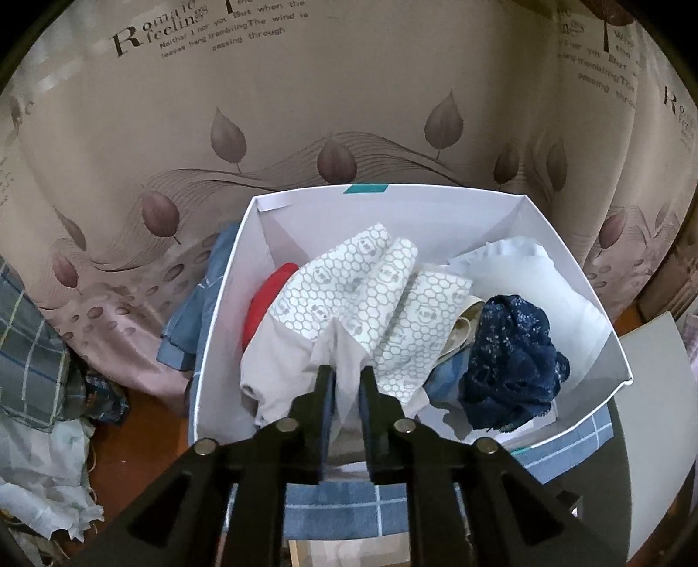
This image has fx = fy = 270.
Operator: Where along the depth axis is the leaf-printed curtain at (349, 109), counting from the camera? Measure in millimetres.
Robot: 277 mm.
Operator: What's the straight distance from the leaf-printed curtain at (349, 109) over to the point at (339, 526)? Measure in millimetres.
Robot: 436 mm.
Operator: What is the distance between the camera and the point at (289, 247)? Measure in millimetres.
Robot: 282 mm.
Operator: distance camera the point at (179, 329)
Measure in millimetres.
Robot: 402 mm.
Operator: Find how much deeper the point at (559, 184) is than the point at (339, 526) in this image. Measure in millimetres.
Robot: 88 mm.
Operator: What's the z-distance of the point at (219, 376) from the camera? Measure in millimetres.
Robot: 143 mm.
